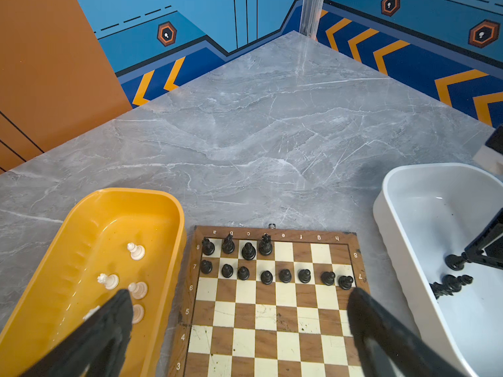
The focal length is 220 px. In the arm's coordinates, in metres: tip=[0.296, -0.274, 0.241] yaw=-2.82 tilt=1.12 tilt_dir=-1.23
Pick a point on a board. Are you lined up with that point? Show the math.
Board: pixel (252, 328)
Going straight down, the gripper lands at: (244, 337)
Error right in the image: about 0.009 m
Error up in the image: about 0.010 m
Image right, in the arm's axes = (cos(yaw), sin(yaw)) = (cos(-2.82), sin(-2.82)) = (-0.949, -0.316)
Image up, in the arm's axes = (-sin(yaw), cos(yaw)) = (0.316, -0.949)
Move = error right * image right + error up * image up = 0.009 * (-0.949, -0.316) + 0.010 * (0.316, -0.949) = (-0.005, -0.012) m
Goal = tip + move = (0.296, -0.274) + (-0.005, -0.012) = (0.291, -0.286) m
Distance to move = sqrt((-0.005)^2 + (-0.012)^2) = 0.013 m
Lined up (within 0.02 m)? 0.013 < 0.02, so yes
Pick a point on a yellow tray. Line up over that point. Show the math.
Yellow tray: pixel (119, 216)
Going straight down, the gripper lands at: (244, 337)
Error right in the image: about -0.200 m
Error up in the image: about 0.156 m
Image right, in the arm's axes = (cos(yaw), sin(yaw)) = (cos(-2.82), sin(-2.82)) = (-0.949, -0.316)
Image up, in the arm's axes = (-sin(yaw), cos(yaw)) = (0.316, -0.949)
Move = error right * image right + error up * image up = -0.200 * (-0.949, -0.316) + 0.156 * (0.316, -0.949) = (0.239, -0.085) m
Goal = tip + move = (0.296, -0.274) + (0.239, -0.085) = (0.535, -0.359) m
Distance to move = sqrt(0.239^2 + (-0.085)^2) = 0.254 m
Lined up to begin with (within 0.02 m)? 0.254 >= 0.02, so no
